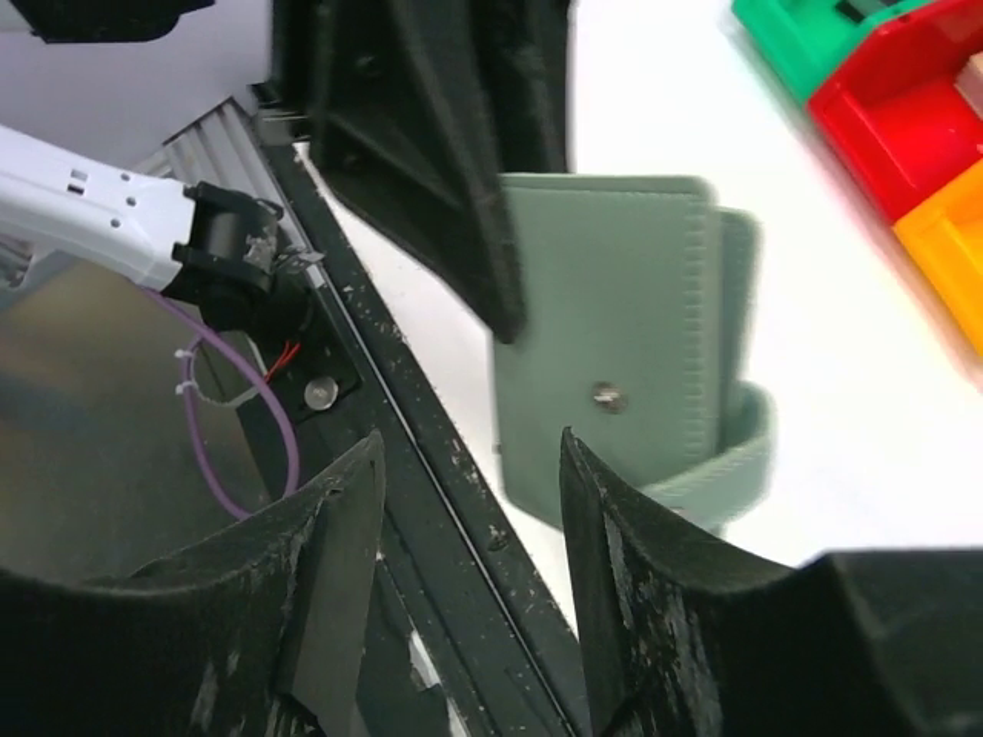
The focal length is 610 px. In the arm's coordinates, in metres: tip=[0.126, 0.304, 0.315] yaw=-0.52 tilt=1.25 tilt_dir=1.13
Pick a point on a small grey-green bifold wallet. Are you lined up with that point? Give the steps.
Small grey-green bifold wallet: at (625, 356)
Going straight down, the gripper lands at: (510, 485)
Offset right in the picture ~ 0.040 m
Offset up in the picture ~ 0.017 m
Picture right, in the arm's axes = (cos(yaw), sin(yaw)) = (cos(-0.52), sin(-0.52)) = (0.868, -0.497)
Picture up, in the arm's axes = (-sin(yaw), cos(yaw)) = (0.497, 0.868)
Move = offset right * picture right + offset up * picture up = 0.040 * (0.868, -0.497) + 0.017 * (0.497, 0.868) = (0.043, -0.005) m
Goal = tip + move = (0.126, 0.304) + (0.043, -0.005) = (0.169, 0.299) m
Length of the move = sqrt(0.043**2 + (-0.005)**2) = 0.043 m
Lined up (within 0.02 m)? 0.043 >= 0.02, so no
